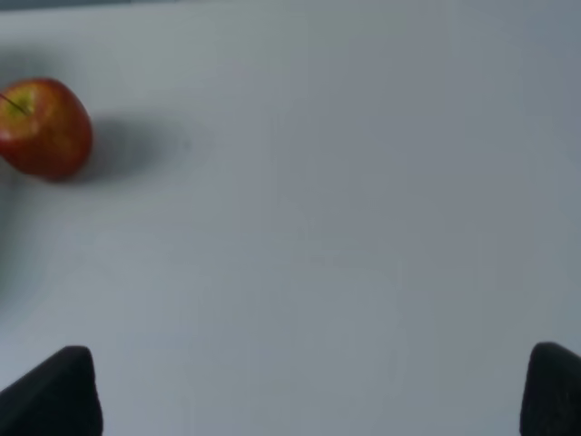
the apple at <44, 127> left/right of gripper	Left
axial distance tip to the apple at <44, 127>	13.6 in
